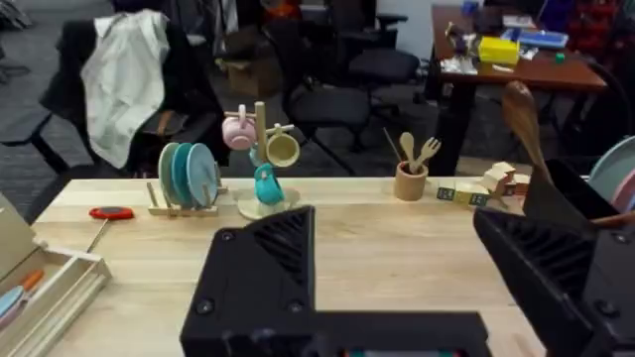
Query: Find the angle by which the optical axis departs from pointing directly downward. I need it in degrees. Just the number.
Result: 54
